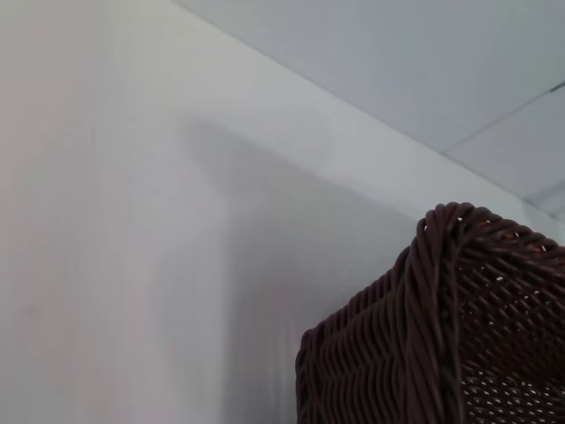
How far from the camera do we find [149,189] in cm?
28.4

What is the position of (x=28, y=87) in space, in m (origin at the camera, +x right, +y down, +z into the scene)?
(-0.120, -0.061, 0.262)

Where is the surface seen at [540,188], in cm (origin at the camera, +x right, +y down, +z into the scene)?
(29.1, -2.8, 59.8)

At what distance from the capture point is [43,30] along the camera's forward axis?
28.4 cm

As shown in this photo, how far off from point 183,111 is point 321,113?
5.63 inches

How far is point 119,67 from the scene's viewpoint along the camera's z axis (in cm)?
30.7

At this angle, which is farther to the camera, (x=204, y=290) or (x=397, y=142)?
(x=397, y=142)

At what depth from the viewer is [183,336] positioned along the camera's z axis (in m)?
0.259

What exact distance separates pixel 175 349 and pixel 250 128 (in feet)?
0.544

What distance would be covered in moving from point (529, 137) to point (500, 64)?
11.7 cm

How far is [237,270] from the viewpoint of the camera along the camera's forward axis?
0.300 metres

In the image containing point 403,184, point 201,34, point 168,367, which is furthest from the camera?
point 403,184

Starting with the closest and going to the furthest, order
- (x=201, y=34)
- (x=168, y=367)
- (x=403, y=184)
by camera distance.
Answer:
(x=168, y=367) < (x=201, y=34) < (x=403, y=184)

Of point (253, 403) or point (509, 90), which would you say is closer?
point (253, 403)

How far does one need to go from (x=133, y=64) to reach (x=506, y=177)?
42.7cm

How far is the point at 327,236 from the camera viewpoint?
366 millimetres

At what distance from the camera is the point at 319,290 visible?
33.8 centimetres

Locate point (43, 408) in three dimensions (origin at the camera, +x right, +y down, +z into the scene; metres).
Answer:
(-0.088, 0.074, 0.206)

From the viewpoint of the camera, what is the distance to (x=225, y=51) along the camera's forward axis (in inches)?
15.09

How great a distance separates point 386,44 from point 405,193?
0.419 ft

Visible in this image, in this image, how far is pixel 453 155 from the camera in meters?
0.548

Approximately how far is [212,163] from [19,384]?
16.2 cm
